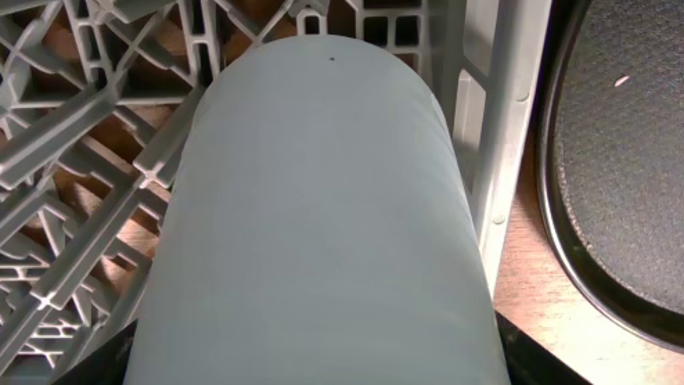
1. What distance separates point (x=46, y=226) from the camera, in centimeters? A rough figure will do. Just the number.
24
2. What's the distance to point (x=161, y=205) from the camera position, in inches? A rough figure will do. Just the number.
10
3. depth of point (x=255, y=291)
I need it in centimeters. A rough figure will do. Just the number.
6
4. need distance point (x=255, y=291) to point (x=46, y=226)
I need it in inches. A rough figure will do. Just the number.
9
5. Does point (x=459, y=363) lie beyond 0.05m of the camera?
yes
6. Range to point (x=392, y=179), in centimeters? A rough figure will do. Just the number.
8
